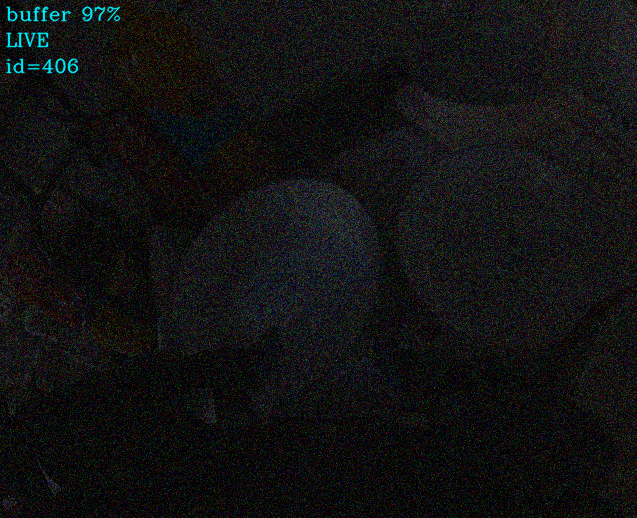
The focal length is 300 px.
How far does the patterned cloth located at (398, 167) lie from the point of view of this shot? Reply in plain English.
Measured from the camera, the patterned cloth located at (398, 167) is 287 millimeters away.

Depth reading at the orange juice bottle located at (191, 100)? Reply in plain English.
The distance between the camera and the orange juice bottle located at (191, 100) comes out to 222 millimeters.

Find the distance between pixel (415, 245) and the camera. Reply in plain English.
The depth of pixel (415, 245) is 216 millimeters.

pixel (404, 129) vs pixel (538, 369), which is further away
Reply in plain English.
Of pixel (404, 129) and pixel (538, 369), the more remote from the camera is pixel (404, 129).

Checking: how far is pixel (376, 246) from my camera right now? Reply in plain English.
Seen from the camera, pixel (376, 246) lies at a depth of 212 millimeters.

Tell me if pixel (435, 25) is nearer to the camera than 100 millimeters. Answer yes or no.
No.

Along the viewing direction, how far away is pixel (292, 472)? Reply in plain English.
The image puts pixel (292, 472) at a depth of 43 millimeters.

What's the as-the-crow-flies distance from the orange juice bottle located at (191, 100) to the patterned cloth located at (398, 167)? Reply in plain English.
The vector from the orange juice bottle located at (191, 100) to the patterned cloth located at (398, 167) has a length of 214 millimeters.

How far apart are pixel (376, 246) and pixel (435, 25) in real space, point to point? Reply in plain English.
The straight-line distance between pixel (376, 246) and pixel (435, 25) is 200 millimeters.

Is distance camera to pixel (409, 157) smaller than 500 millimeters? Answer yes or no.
Yes.

